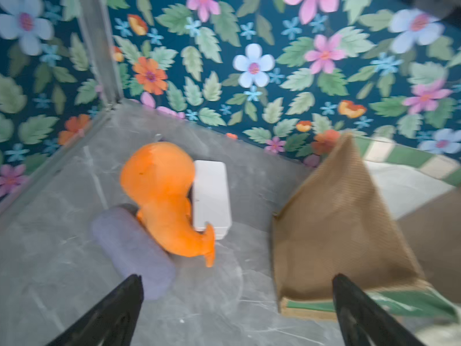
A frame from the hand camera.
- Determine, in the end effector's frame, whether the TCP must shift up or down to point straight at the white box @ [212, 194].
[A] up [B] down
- B
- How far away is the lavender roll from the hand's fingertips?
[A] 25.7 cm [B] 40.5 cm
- A
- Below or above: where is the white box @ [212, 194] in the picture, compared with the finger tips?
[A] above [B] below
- A
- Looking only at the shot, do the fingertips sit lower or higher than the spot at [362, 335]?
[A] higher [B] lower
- A
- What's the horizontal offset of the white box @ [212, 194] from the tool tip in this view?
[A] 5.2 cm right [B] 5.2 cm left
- B
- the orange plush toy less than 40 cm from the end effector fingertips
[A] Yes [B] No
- A
